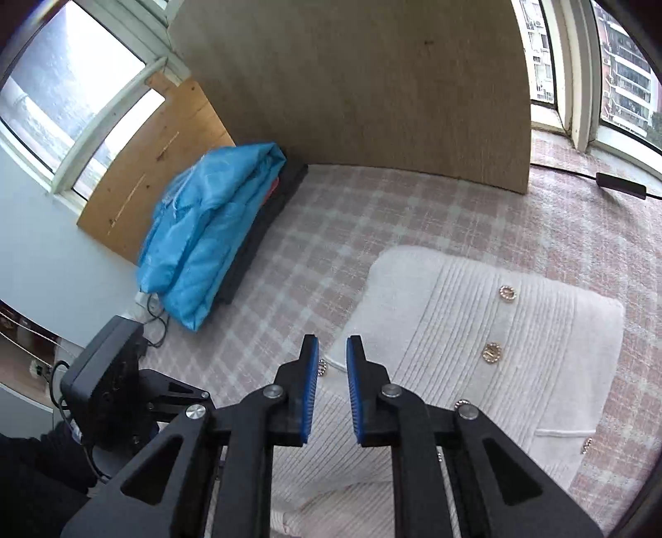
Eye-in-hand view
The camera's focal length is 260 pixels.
(1) Which is closest to the camera between the surface at (268, 126) and the surface at (380, 248)? Return JSON.
Solution: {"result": "surface at (380, 248)"}
(2) i need the depth for the surface at (514, 178)
Report lengths in m. Return JSON.
Solution: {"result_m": 0.18}
(3) Between the surface at (380, 248) and the surface at (328, 181), how far is it in m? Return JSON.
Solution: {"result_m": 0.16}
(4) What distance is there between the surface at (274, 146) and the surface at (290, 154) in m? Return JSON.
Solution: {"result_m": 0.08}
(5) Depth of the surface at (290, 154) from the viewer in m? Return JSON.
Solution: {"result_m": 0.38}
(6) Give me the depth of the surface at (328, 181). Report lengths in m. Return JSON.
Solution: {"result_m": 0.34}
(7) Please report the distance between the lens and the surface at (274, 146). Report lengths in m. Return JSON.
Solution: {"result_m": 0.31}
